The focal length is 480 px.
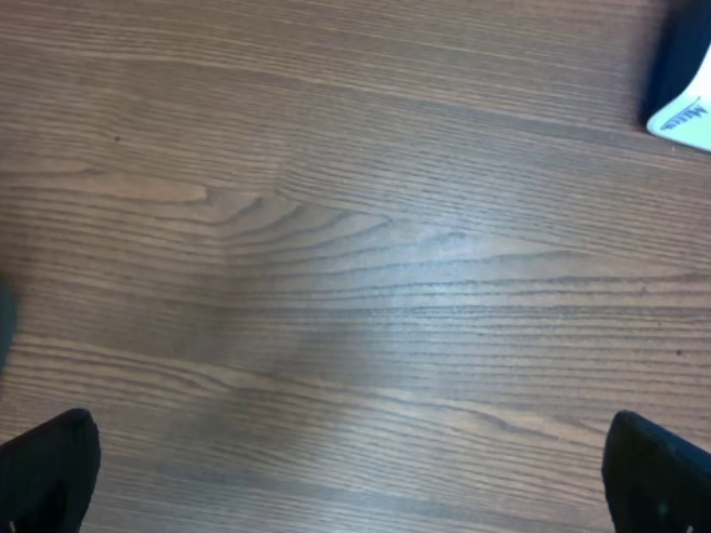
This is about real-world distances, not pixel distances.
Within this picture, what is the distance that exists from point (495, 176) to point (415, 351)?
0.462ft

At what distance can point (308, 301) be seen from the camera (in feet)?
1.12

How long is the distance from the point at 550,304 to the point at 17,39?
432 millimetres

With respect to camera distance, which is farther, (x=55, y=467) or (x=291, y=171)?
(x=291, y=171)

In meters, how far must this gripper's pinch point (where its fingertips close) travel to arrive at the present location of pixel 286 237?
0.26

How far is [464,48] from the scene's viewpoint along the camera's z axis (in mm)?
361

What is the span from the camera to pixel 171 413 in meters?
0.33

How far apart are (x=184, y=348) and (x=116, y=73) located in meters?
0.20

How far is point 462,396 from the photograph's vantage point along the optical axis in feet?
1.13

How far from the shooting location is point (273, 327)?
33.8 cm

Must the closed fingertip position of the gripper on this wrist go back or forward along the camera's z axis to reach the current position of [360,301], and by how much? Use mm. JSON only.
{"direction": "forward", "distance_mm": 248}

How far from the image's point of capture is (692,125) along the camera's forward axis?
339 mm

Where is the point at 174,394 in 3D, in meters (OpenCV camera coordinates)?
(-0.127, 0.089, 0.331)

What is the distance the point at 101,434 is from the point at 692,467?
0.35 metres

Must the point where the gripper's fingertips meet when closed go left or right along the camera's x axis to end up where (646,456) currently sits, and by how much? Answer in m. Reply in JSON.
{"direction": "right", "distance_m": 0.051}

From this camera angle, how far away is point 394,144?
353mm

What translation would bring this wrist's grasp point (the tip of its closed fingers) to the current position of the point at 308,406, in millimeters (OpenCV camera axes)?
(-30, 64, 241)

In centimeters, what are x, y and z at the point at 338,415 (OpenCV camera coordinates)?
(-1.2, 10.5, 33.7)

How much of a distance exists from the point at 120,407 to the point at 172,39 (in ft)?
0.88

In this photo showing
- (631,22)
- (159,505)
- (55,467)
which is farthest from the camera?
(631,22)

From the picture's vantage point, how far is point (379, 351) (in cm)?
34.2

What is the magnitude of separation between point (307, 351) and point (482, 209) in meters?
0.16

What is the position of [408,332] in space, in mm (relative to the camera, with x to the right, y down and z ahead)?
(37, 47, 344)

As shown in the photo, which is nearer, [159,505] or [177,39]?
[159,505]

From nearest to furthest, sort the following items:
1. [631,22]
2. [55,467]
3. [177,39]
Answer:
[55,467] → [177,39] → [631,22]

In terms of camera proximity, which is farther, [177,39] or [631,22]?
[631,22]

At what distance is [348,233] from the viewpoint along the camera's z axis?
34.6cm
